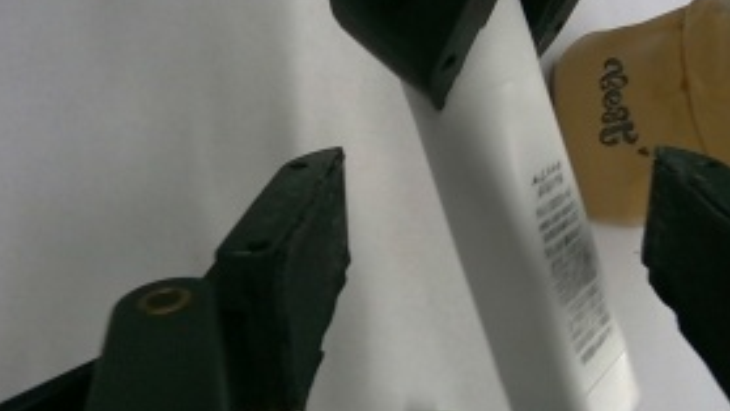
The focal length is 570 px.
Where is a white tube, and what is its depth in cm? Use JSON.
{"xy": [498, 158], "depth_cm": 9.4}
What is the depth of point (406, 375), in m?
0.158
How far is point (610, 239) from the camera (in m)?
0.233
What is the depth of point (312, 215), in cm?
7.8
